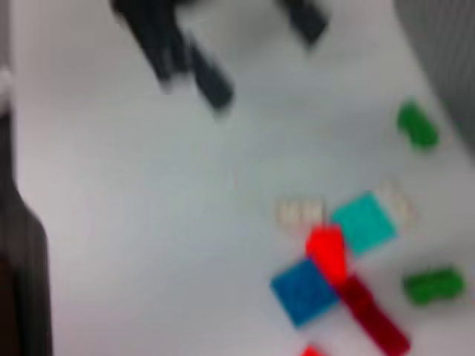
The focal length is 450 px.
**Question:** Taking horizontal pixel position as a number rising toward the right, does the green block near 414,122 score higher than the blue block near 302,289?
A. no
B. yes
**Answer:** B

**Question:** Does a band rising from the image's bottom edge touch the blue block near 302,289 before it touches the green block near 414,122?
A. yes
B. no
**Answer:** A

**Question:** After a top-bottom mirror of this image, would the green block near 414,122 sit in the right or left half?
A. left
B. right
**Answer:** B

